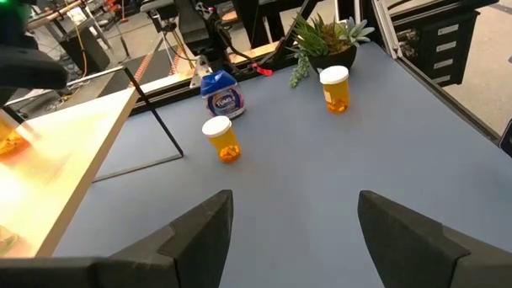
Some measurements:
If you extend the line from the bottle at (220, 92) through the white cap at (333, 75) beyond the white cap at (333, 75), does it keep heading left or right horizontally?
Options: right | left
right

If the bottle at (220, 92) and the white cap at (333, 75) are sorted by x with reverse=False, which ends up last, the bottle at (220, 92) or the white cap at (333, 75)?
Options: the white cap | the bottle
the white cap

